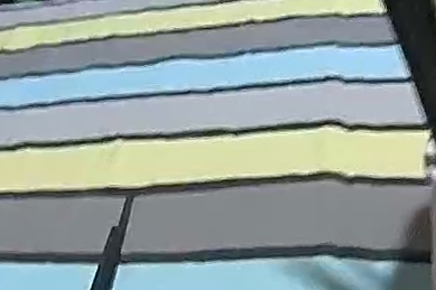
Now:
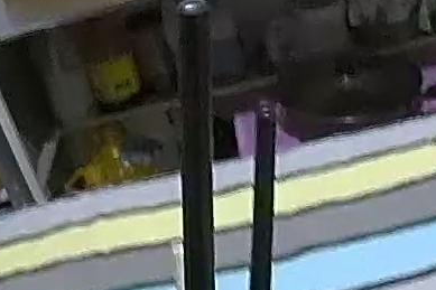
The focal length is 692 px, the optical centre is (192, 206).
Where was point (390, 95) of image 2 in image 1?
out of view
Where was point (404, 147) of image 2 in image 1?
out of view
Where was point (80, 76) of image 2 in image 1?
out of view
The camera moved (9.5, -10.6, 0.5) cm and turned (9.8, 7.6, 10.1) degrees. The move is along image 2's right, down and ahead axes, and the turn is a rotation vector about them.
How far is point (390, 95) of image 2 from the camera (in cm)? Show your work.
In image 1: out of view, so can't triangulate
Depth by eye ≈ 130.6 cm
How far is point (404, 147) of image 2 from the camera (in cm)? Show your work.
In image 1: out of view, so can't triangulate
Depth by eye ≈ 54.2 cm
